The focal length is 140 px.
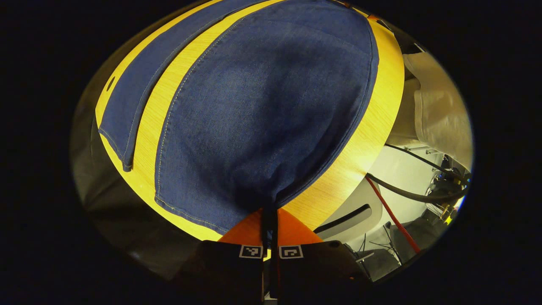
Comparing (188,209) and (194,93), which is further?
(188,209)

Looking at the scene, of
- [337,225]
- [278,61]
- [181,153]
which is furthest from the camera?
[337,225]

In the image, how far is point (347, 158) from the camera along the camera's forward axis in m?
0.12

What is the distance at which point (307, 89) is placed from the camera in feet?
0.33

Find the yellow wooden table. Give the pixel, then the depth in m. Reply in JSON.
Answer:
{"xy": [360, 144], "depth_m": 0.114}

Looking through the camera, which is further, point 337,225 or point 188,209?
point 337,225

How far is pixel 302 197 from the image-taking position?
127 mm

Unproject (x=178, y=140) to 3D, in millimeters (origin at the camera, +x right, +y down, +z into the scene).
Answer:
(-93, -16, 111)

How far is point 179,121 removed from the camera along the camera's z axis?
0.11 meters

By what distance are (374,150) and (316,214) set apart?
0.340 ft

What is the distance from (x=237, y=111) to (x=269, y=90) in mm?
33

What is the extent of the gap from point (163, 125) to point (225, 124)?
0.08 metres

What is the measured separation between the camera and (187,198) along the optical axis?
124 mm

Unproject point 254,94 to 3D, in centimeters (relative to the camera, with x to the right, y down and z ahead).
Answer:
(-1.4, -5.7, 10.2)

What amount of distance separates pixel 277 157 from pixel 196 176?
8.2cm

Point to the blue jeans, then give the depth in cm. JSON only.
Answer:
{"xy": [262, 106], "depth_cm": 10.5}

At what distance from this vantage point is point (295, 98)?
103 mm

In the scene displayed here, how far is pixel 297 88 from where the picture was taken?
0.10 meters

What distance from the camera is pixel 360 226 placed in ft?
1.28
